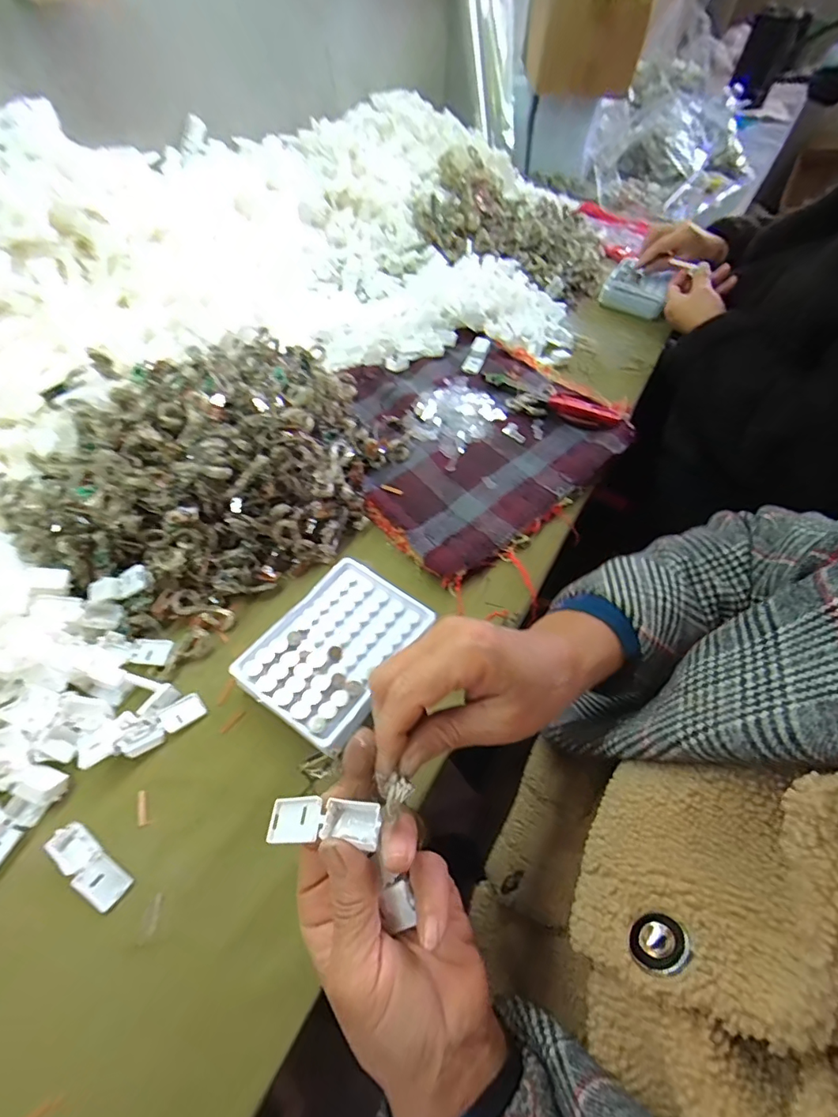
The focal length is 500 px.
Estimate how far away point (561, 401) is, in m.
0.577
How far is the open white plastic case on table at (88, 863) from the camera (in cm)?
30.3
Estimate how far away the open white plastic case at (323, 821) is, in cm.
23.5
